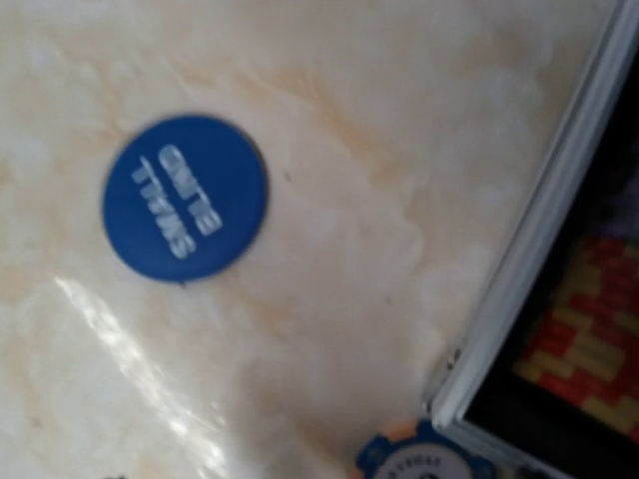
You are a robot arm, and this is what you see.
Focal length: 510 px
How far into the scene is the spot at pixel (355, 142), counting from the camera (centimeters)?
14.0 cm
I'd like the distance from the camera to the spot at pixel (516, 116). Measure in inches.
5.4 in
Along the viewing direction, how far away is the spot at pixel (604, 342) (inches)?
3.5 in
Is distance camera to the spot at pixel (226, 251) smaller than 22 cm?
yep
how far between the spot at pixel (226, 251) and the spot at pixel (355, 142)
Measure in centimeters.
4.7 cm
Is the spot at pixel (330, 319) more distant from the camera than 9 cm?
yep
